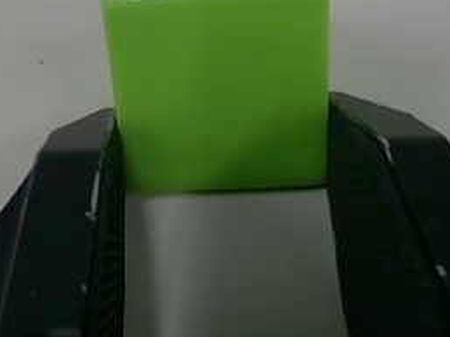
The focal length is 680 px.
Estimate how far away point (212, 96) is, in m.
0.09
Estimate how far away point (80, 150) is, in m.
0.08
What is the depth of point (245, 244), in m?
0.09
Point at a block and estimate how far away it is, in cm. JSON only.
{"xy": [219, 73], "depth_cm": 8.9}
